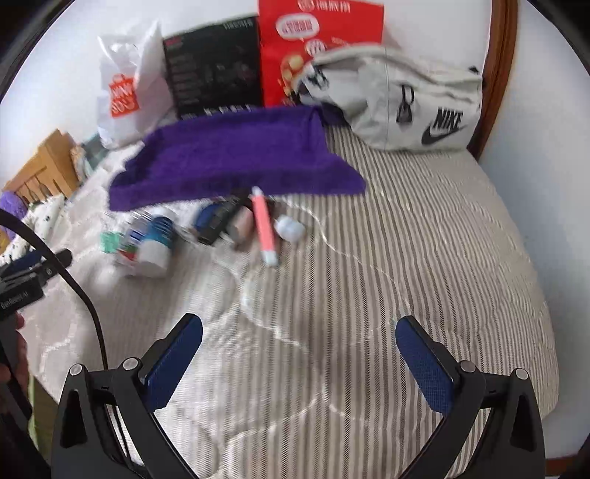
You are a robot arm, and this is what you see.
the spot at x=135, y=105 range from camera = 31 cm
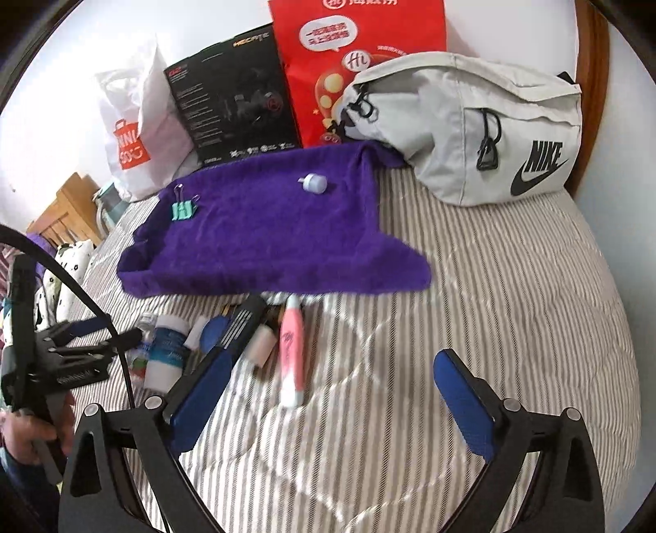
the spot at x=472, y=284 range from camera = 21 cm
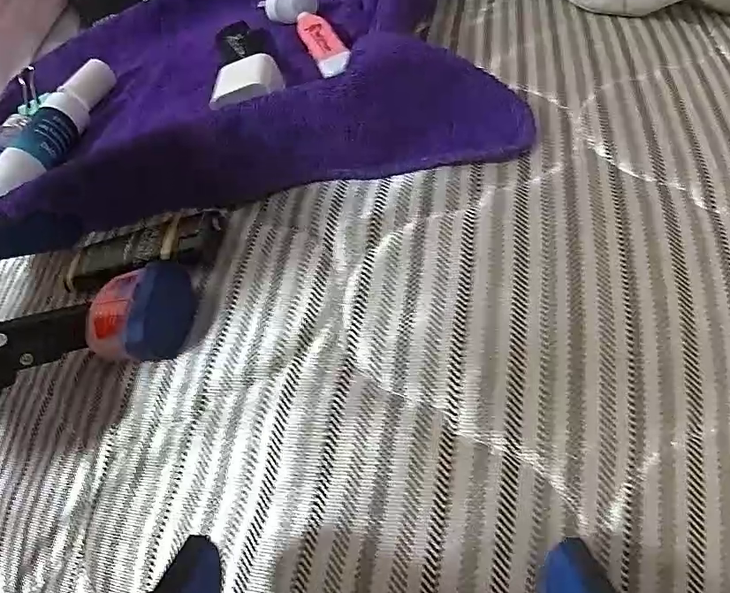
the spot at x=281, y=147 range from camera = 19 cm
